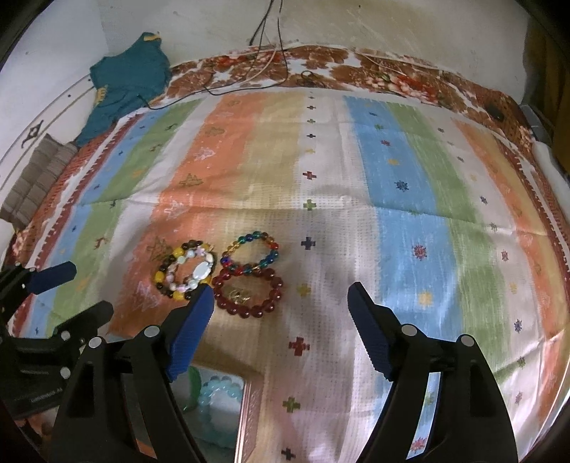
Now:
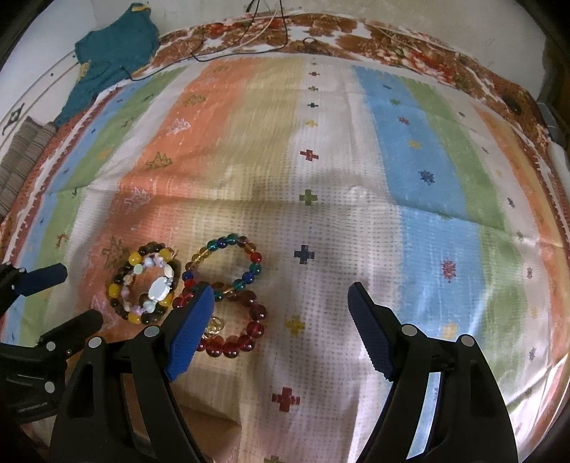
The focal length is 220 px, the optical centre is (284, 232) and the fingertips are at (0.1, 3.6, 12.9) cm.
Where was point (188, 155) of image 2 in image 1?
[215, 176]
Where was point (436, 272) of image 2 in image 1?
[409, 253]
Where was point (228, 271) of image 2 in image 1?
[254, 257]
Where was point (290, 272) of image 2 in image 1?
[299, 255]
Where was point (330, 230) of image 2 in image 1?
[326, 225]
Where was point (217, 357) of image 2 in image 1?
[246, 318]
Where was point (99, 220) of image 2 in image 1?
[141, 225]
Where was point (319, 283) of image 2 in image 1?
[319, 261]
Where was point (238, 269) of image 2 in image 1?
[261, 255]
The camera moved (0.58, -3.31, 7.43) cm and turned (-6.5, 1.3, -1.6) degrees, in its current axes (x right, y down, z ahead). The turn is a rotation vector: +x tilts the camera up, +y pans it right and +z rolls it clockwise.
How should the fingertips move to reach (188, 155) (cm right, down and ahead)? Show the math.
In image 1: (215, 176)
Lens distortion: too large to triangulate
Estimated depth ≈ 23.4 cm
Right of the camera ≈ -11.5 cm
Down from the camera ≈ -9.3 cm
From the fingertips = (right, down, depth) - fingertips = (-11.5, -9.3, 23.4) - (0.1, 3.6, 12.9) = (-11.6, -12.9, 10.5) cm
Would closing now pinch that exact spot? no
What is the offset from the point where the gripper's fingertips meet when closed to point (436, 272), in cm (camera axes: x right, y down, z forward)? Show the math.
In image 1: (409, 253)
Lens distortion: too large to triangulate
Estimated depth ≈ 16.1 cm
Right of the camera ≈ 13.7 cm
Down from the camera ≈ 3.6 cm
From the fingertips = (right, down, depth) - fingertips = (13.7, 3.6, 16.1) - (0.1, 3.6, 12.9) = (13.6, 0.0, 3.2) cm
Would closing now pinch that exact spot? no
